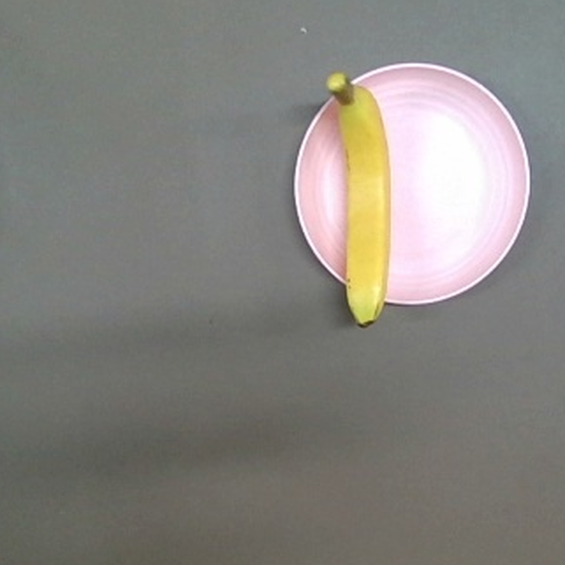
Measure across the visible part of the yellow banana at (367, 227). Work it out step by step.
Real span ≈ 18.8 cm
Edges: (355, 85), (376, 318)
Span in the image = √((376 - 355)² + (318 - 85)²) = 234 px
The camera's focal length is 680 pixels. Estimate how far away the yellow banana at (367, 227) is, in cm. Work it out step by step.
Distance = focal length × real span / span in the image = 680 × 18.8 / 234 = 54.6 cm
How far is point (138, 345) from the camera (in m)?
0.631
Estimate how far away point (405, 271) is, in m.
0.603
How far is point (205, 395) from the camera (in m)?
0.641
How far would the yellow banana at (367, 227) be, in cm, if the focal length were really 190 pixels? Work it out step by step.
Distance = focal length × real span / span in the image = 190 × 18.8 / 234 = 15.3 cm
